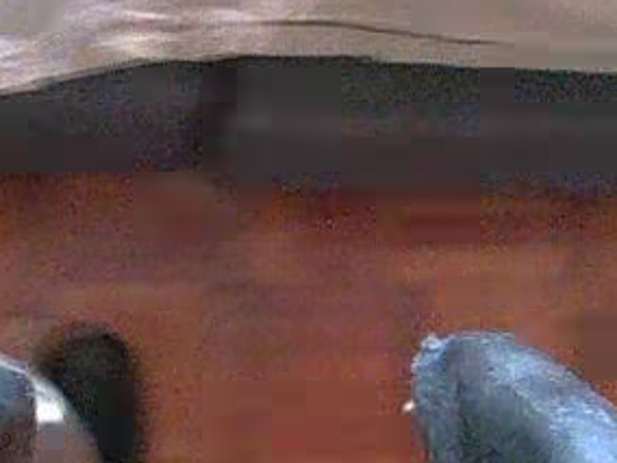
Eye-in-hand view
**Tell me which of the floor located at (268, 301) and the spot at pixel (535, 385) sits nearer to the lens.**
the spot at pixel (535, 385)

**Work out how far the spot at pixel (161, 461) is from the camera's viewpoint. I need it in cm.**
~65.1 cm

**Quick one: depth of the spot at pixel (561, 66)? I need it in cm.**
~39.5 cm

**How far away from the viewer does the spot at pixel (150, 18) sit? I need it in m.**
~0.338 m

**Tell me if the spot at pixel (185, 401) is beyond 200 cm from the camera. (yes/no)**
no

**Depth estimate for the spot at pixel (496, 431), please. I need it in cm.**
~8.1 cm

